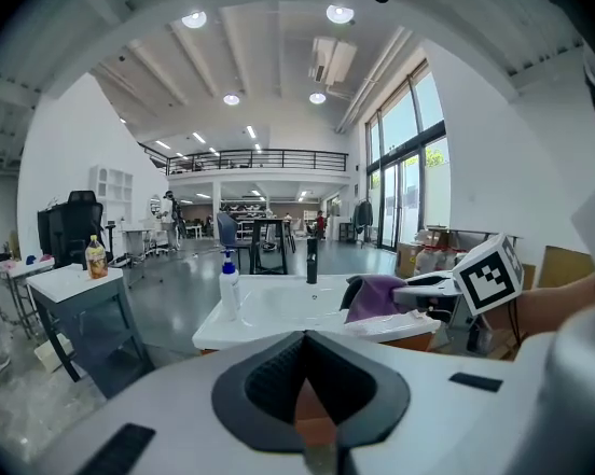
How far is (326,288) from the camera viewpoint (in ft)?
1.959

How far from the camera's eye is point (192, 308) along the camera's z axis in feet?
3.920

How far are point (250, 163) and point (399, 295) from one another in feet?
23.037

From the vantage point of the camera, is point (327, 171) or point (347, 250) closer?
point (347, 250)

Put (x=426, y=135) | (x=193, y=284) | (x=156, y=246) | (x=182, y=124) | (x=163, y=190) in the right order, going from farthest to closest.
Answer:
(x=182, y=124) → (x=163, y=190) → (x=156, y=246) → (x=426, y=135) → (x=193, y=284)

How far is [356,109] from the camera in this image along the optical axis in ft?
14.743

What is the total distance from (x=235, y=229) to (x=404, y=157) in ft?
13.339

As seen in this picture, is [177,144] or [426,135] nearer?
[426,135]

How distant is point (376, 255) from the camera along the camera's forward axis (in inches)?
140.14

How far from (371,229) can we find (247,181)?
4893 mm

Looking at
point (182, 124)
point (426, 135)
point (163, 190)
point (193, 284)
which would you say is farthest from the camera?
point (182, 124)

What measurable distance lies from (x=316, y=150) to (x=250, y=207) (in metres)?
3.504

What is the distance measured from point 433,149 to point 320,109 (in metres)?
5.019

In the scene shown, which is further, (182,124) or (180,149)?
(180,149)

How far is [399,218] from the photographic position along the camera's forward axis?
366.7cm

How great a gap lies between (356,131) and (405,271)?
212.69 inches

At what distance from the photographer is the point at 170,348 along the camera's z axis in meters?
0.700

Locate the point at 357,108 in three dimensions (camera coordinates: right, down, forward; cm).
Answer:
(191.8, -426.0, 442.3)

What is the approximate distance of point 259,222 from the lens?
74.80 inches

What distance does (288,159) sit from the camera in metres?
6.126

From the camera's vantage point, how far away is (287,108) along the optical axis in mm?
5782

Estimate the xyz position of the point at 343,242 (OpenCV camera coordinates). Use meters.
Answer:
(1.581, 0.179, 5.501)

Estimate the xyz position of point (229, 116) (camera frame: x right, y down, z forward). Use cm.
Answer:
(-290.4, -519.6, 587.3)
